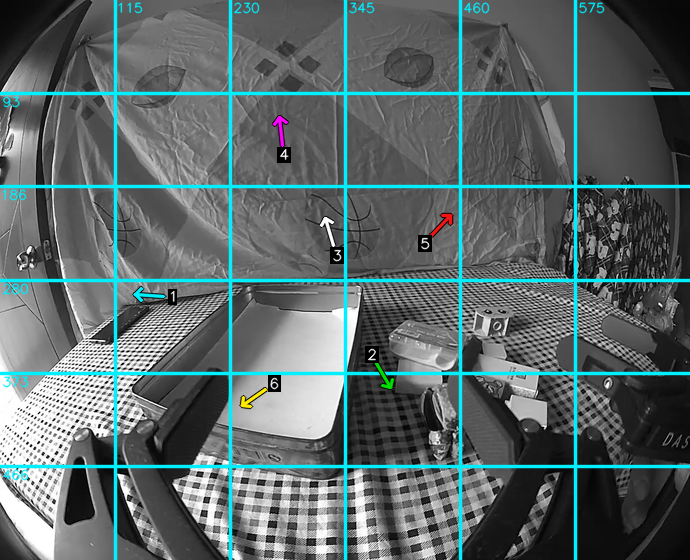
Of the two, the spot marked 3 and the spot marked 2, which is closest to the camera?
the spot marked 2

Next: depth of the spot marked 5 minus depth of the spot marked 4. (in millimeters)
129 millimeters

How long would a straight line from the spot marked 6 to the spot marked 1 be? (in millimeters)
473 millimeters

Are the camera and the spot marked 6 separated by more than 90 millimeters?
yes

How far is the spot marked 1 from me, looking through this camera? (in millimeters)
487 millimeters

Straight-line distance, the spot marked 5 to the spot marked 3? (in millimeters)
289 millimeters

